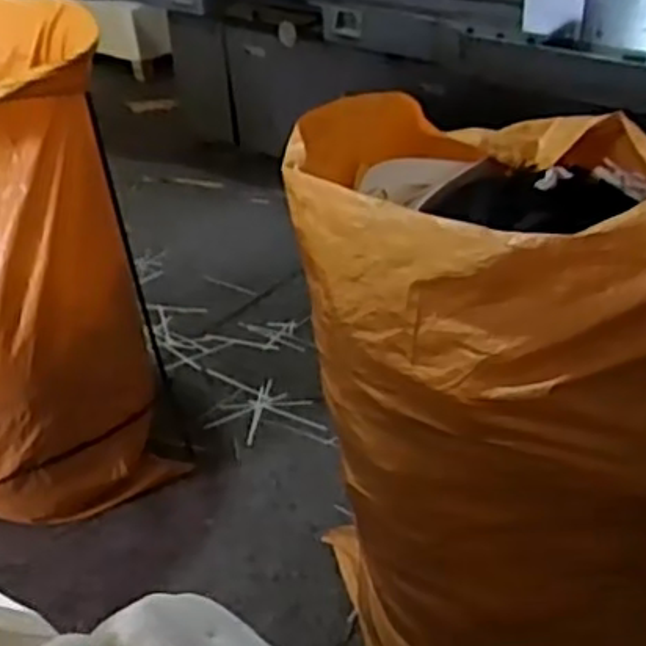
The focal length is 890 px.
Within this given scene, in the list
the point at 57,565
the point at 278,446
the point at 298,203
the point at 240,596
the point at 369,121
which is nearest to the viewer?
the point at 298,203

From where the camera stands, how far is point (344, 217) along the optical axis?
1278 millimetres

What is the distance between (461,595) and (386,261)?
521mm

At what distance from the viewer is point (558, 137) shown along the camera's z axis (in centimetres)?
160.0

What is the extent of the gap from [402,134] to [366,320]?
489 millimetres

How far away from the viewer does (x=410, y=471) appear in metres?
1.241

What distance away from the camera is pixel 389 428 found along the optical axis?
48.79 inches

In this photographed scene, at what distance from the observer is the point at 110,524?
2.034 metres

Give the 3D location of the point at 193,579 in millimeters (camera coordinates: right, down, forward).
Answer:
(-273, 539, 1840)

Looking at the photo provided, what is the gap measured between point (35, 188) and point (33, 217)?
0.171 ft

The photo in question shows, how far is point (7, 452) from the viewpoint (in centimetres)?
185.7

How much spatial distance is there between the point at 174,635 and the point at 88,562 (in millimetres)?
1787

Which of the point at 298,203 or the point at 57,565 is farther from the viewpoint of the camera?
the point at 57,565

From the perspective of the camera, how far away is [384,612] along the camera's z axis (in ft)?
4.647

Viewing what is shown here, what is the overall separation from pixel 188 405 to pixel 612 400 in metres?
1.510

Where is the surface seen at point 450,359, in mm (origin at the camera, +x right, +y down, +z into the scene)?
(163, 47, 1127)

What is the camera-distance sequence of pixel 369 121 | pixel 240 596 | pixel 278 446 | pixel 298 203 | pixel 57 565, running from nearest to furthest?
pixel 298 203, pixel 369 121, pixel 240 596, pixel 57 565, pixel 278 446

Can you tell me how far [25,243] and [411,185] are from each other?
2.419 ft

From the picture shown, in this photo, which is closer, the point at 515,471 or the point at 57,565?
the point at 515,471

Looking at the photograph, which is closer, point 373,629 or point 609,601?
point 609,601

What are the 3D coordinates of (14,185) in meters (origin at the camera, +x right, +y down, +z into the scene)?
(-0.566, -0.248, 1.712)

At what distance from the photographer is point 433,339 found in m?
1.142

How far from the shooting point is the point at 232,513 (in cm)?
206.7
